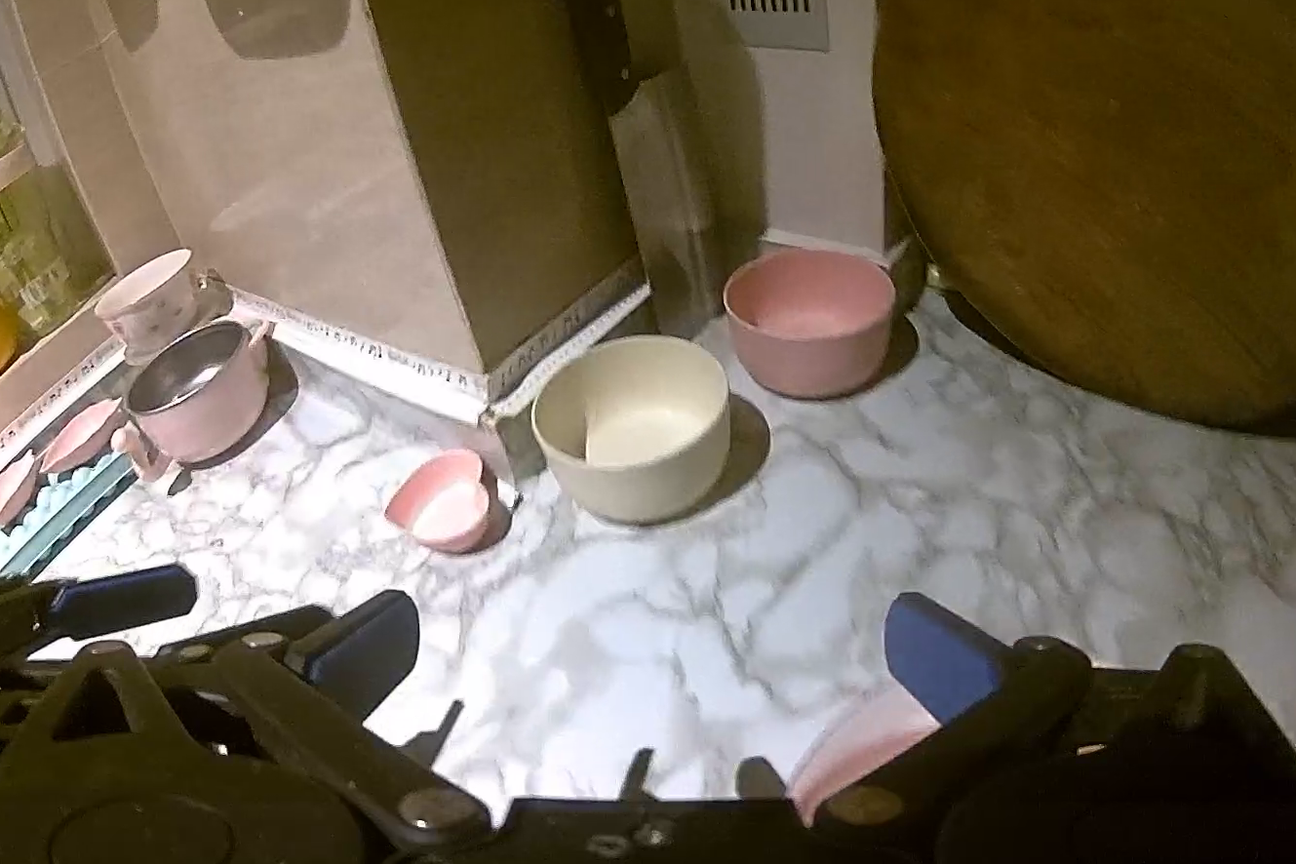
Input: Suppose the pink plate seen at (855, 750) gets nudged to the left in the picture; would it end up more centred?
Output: Yes.
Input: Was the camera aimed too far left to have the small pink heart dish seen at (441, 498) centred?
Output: No.
